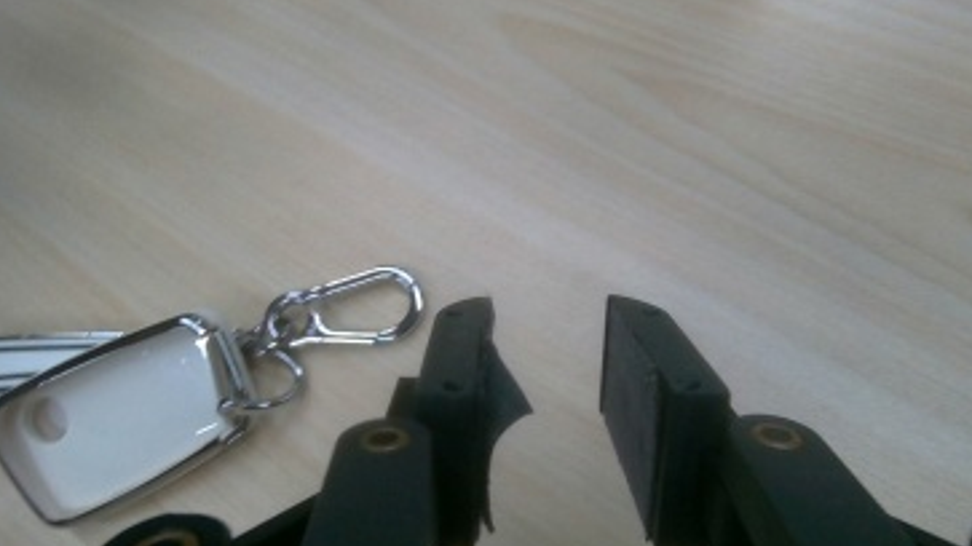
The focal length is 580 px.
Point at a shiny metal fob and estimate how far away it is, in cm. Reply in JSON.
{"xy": [121, 418], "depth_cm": 15.5}
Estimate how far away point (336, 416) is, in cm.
16.3
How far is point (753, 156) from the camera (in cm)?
16.4
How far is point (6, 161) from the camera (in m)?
0.22
